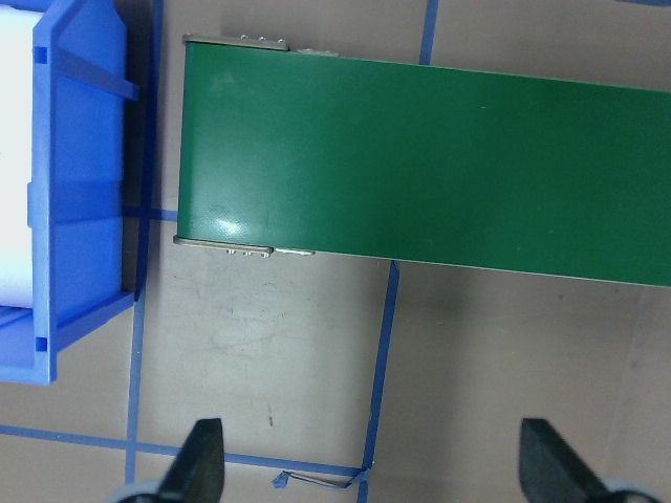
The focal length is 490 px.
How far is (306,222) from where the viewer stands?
38.7 centimetres

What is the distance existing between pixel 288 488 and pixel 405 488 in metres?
0.119

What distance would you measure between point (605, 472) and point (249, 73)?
0.508m

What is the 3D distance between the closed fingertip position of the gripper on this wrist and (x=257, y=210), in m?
0.256

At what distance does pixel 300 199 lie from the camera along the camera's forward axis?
0.385 meters

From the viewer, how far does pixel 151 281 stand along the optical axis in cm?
46.6

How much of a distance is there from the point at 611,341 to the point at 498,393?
0.120 metres

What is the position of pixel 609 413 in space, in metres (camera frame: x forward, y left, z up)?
(0.482, -0.269, -0.159)

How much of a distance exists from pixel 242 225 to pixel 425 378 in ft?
0.771

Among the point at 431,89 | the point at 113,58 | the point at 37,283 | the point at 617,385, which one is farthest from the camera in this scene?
the point at 617,385

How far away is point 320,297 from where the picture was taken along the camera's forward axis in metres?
0.467

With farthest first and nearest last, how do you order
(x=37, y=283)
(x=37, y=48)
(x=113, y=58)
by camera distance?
(x=113, y=58), (x=37, y=283), (x=37, y=48)

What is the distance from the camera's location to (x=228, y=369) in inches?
18.84

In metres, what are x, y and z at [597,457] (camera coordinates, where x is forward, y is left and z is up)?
(0.489, -0.261, -0.206)

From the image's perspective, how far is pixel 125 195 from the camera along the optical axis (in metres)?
0.454

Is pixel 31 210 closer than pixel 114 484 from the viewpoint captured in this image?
Yes

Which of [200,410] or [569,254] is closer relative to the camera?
[569,254]

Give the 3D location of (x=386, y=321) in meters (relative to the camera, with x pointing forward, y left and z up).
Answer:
(0.469, -0.046, -0.065)

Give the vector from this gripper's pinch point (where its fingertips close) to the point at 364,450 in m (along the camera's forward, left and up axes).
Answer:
(0.329, -0.014, -0.141)

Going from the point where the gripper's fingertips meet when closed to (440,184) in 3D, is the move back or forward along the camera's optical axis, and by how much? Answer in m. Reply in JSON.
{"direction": "forward", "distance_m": 0.222}

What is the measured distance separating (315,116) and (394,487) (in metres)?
0.373

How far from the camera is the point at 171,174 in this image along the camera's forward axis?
1.478ft

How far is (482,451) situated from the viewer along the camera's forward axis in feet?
1.603

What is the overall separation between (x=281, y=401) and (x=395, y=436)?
0.392 feet

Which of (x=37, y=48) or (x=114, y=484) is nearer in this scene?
(x=37, y=48)

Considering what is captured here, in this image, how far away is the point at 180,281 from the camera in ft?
1.528

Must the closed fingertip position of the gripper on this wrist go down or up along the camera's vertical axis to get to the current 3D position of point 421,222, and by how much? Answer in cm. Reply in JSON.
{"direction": "up", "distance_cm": 8.2}
